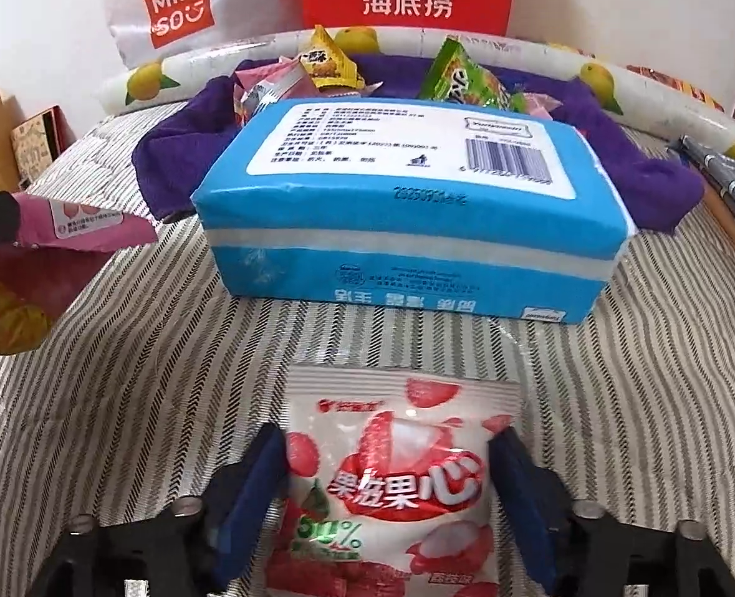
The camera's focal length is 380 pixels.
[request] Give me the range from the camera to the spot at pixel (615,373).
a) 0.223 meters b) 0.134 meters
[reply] b
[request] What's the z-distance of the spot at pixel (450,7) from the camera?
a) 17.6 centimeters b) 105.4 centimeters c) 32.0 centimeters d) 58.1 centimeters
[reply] c
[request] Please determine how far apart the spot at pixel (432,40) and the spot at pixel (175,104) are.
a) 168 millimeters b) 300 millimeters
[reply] b
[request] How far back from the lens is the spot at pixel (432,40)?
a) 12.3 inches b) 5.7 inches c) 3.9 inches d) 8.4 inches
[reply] a
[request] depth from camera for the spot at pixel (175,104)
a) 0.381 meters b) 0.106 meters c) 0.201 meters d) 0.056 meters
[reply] a
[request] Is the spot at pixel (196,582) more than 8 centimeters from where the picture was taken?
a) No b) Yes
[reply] a
